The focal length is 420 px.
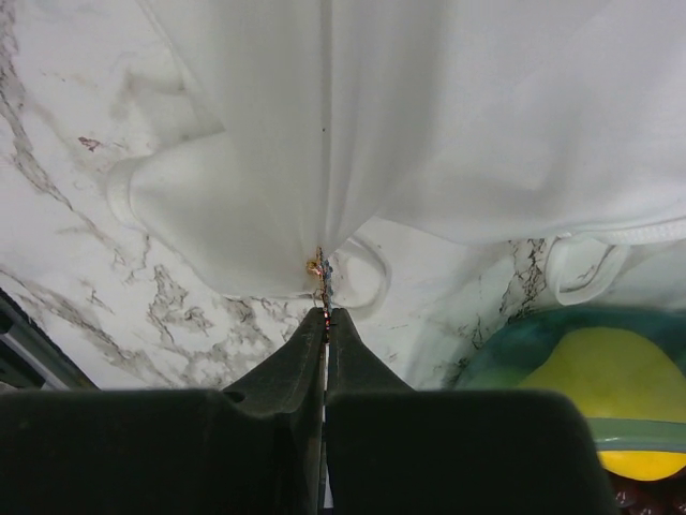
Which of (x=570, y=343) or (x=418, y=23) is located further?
(x=570, y=343)

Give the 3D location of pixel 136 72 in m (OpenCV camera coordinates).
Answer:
(-0.076, -0.068, 0.151)

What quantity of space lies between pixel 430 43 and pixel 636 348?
0.18 metres

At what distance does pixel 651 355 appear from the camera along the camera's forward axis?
208mm

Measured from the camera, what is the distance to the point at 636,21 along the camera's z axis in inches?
4.93

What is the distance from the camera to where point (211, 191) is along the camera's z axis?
0.18 meters

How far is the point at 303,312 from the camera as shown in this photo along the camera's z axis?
0.26m

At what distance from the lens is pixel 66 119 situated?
0.17 metres

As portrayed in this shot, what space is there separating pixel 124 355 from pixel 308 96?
0.906ft

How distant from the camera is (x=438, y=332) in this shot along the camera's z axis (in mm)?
268

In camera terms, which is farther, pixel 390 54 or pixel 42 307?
pixel 42 307

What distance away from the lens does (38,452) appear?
0.03 m

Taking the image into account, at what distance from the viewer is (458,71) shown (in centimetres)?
13.8

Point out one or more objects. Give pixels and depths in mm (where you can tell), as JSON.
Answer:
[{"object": "garment", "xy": [322, 129], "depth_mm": 154}, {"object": "brooch", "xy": [324, 277]}]

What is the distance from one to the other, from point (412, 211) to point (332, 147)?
49 mm

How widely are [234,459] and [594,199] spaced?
17.3 cm

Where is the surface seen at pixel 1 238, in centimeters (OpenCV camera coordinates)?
(-19.0, -1.2, 22.9)

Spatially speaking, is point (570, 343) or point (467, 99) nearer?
point (467, 99)
